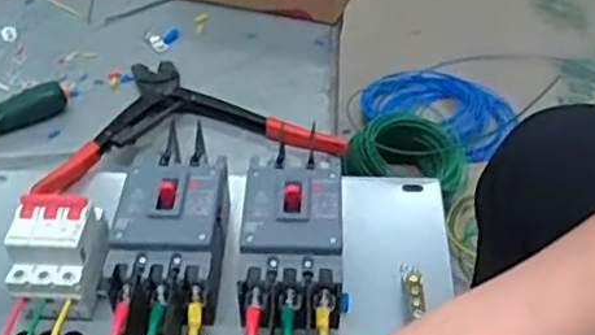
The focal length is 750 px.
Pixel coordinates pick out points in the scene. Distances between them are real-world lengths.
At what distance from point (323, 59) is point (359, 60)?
0.937 metres

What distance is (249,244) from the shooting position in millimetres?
535

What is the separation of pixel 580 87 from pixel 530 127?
1181mm

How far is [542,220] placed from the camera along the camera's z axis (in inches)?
22.17

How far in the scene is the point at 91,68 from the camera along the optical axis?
87.1 centimetres

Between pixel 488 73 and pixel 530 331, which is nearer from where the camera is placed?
pixel 530 331

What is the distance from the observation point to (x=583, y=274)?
0.368m

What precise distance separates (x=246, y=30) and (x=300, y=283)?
47.4 centimetres

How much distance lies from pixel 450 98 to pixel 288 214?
1057 millimetres

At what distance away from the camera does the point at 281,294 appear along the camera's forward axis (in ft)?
1.793

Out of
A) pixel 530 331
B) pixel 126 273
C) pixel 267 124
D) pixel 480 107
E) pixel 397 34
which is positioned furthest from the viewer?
pixel 397 34

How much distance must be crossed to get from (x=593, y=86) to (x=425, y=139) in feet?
1.670

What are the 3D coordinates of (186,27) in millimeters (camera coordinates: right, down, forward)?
(-137, -171, 935)

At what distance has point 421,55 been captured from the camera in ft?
5.932

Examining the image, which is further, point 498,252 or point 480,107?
point 480,107

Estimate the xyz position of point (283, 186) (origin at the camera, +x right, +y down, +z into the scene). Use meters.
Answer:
(-0.011, 0.014, 0.570)

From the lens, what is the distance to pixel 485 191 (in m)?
0.570

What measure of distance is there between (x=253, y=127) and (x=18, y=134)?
0.798 ft

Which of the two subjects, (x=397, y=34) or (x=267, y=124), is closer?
(x=267, y=124)

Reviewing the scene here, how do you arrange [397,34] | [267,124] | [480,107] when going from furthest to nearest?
[397,34] > [480,107] > [267,124]

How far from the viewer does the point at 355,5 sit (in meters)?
1.740

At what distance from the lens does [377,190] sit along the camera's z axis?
0.677m

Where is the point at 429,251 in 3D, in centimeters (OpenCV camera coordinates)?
(11.8, 7.5, 66.6)
